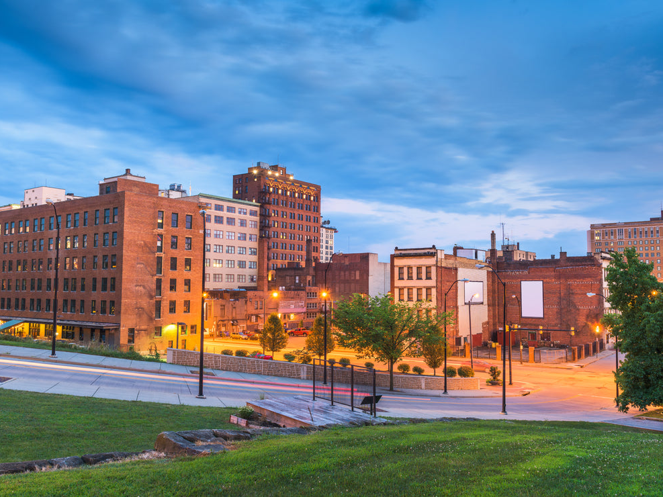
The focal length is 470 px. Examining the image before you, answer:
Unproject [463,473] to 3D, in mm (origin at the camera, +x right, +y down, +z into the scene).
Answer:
(2778, 4720, 9974)

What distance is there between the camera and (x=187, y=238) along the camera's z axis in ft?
236

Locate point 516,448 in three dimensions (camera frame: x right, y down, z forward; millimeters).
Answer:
(4884, 5285, 12517)

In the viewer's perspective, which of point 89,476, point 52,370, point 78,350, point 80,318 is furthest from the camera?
point 80,318

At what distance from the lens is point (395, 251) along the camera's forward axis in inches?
2968

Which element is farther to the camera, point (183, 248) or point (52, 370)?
point (183, 248)

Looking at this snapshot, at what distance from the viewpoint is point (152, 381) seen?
29.1 meters

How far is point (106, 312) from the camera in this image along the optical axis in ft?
208

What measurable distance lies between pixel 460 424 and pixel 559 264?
6723cm

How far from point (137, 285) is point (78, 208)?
1566cm

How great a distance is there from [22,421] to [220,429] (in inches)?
238

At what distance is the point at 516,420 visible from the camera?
2665 cm

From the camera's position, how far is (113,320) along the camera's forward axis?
2448 inches

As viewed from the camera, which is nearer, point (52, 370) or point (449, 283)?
point (52, 370)

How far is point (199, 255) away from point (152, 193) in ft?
38.2

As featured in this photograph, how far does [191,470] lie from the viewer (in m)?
9.27

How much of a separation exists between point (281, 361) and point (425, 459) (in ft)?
101

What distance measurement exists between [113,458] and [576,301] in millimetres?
78502

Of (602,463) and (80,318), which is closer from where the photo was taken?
(602,463)

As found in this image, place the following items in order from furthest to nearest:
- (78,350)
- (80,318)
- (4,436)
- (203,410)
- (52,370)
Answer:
(80,318) > (78,350) > (52,370) > (203,410) > (4,436)

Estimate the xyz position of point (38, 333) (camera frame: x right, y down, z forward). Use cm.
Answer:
(-4457, 1295, 7215)

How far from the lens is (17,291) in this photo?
7745 cm

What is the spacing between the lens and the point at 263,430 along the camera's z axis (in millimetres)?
14666
